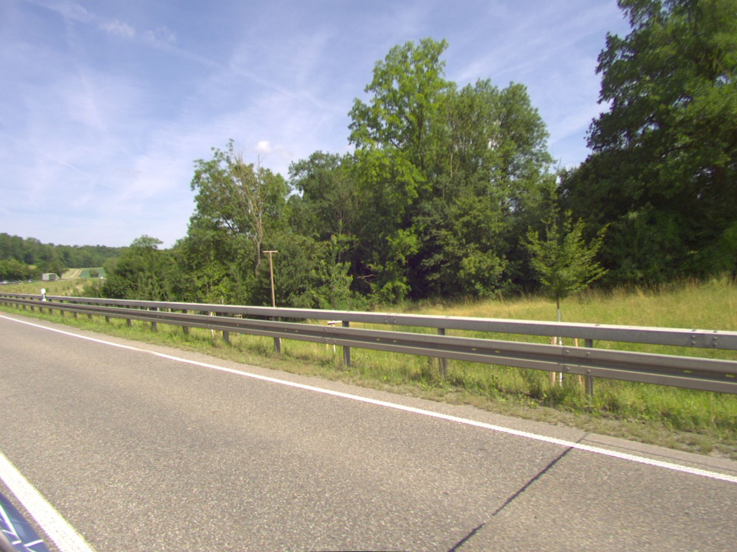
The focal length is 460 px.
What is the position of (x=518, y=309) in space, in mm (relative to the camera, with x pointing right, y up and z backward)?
(9096, -1997, -28104)

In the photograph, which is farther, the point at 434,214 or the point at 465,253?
the point at 434,214

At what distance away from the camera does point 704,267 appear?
2522cm

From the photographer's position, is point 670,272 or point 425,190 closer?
point 670,272

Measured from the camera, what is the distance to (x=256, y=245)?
43.2 m

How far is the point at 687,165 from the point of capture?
2428 cm

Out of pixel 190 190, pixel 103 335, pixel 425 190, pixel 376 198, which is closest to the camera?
pixel 103 335

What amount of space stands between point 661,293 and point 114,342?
2485cm

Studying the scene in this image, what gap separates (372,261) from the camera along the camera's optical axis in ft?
137

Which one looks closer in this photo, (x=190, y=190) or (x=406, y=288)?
(x=406, y=288)

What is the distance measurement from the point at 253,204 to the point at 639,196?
3039cm

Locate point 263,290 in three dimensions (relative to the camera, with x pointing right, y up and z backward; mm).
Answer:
(-9110, -1206, -39831)

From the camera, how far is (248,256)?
44626 millimetres

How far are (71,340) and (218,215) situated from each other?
3849cm

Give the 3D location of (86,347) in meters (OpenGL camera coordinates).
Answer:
(-6.73, -1.67, -10.86)

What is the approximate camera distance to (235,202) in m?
48.6

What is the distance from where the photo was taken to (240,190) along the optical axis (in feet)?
151

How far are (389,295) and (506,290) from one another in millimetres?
10344

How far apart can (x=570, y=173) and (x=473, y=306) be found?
773 inches

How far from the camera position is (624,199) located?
95.5 feet

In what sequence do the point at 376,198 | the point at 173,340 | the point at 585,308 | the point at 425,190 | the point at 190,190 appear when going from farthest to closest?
the point at 376,198
the point at 190,190
the point at 425,190
the point at 585,308
the point at 173,340

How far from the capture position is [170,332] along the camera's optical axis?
42.2 ft

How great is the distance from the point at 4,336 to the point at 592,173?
4020cm
